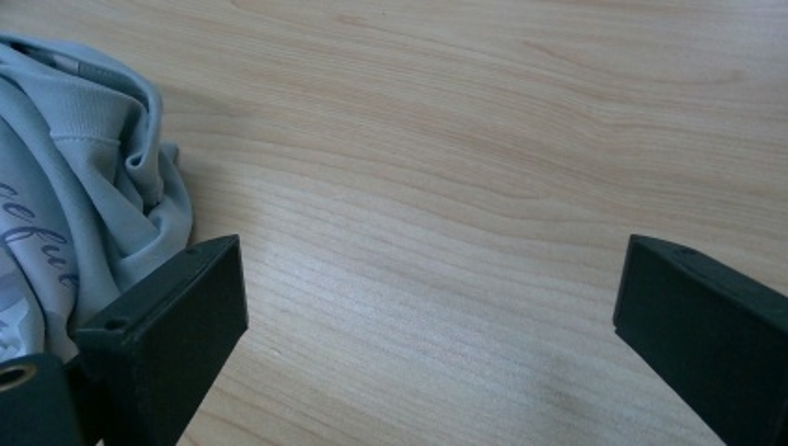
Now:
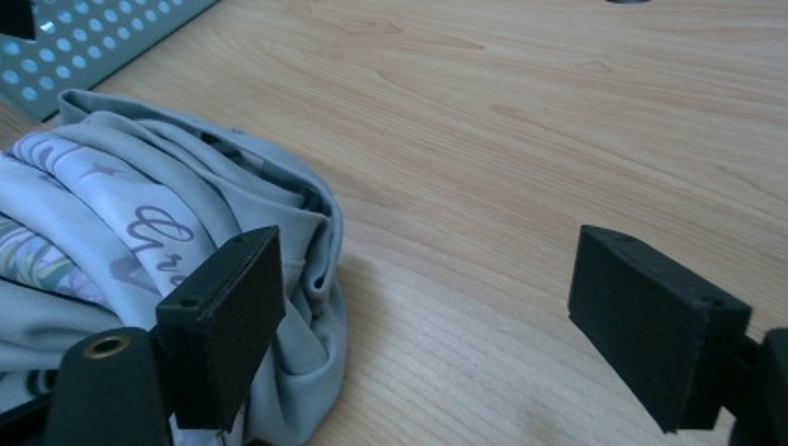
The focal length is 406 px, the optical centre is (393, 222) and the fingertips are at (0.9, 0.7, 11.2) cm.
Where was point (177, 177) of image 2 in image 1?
out of view
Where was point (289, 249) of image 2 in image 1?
[94, 126]
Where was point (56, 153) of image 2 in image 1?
out of view
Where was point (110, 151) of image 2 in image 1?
out of view
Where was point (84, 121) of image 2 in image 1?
out of view
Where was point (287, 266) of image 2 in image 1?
[94, 142]
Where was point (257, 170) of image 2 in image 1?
[73, 73]
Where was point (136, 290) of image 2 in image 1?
out of view
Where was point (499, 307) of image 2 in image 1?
[333, 180]
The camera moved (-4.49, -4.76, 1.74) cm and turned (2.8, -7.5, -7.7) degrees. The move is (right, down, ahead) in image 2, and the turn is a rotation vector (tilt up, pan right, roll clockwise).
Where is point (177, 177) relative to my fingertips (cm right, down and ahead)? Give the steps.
In image 1: out of view, so can't triangulate
Depth ~ 14.5 cm
Right of the camera = (x - centre x) * depth / focal length = (177 - 393) * 14.5 / 406 = -7.7 cm
Down from the camera = (y - centre y) * depth / focal length = (177 - 222) * 14.5 / 406 = -1.6 cm
From the fingertips = (right, down, depth) - fingertips = (-7.7, -1.6, 14.5) - (0.9, 0.7, 11.2) = (-8.6, -2.3, 3.3) cm
Is that point where the fingertips would close? no
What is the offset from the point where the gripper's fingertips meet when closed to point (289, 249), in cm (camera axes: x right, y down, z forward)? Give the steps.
In image 1: (94, 126)
Lens distortion: small
Without the rotation = (94, 126) rotated by (-2.8, 7.5, 7.7) degrees = (184, 121)
Shift in y = 121 - 249 = -128 px
Pixels from centre = 121 - 222 = -101 px
Depth = (focal length * move down - pixels from centre * move ahead) / shift = (406 * (-4.76) - (-101) * 1.74) / (-128) = (-1932.56 - (-175.74)) / (-128) = -1756.82 / (-128) = 13.7 cm
Right of the camera = (x - centre x) * depth / focal length = (289 - 393) * 13.7 / 406 = -3.5 cm
Down from the camera = (y - centre y) * depth / focal length = (249 - 222) * 13.7 / 406 = 0.9 cm
From the fingertips = (right, down, depth) - fingertips = (-3.5, 0.9, 13.7) - (0.9, 0.7, 11.2) = (-4.4, 0.2, 2.5) cm
Is that point where the fingertips would close? no
